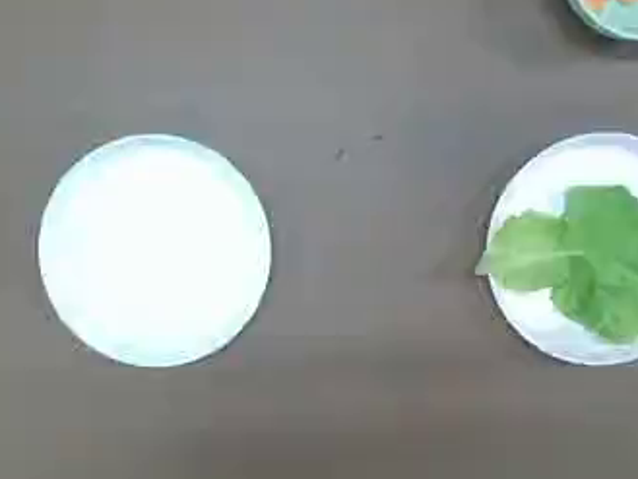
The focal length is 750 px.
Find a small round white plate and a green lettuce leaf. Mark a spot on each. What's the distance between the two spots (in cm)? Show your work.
Small round white plate: pixel (154, 253), depth ≈ 60.4 cm
Green lettuce leaf: pixel (607, 258), depth ≈ 59.8 cm
Gap across the image ≈ 36.3 cm
Depth gap = 60.4 - 59.8 = 0.6 cm
Total distance = √(gap across the image² + depth gap²) = √(36.3² + 0.6²) = 36.3 cm
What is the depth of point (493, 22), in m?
0.594
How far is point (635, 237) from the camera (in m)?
0.598
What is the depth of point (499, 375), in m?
0.620
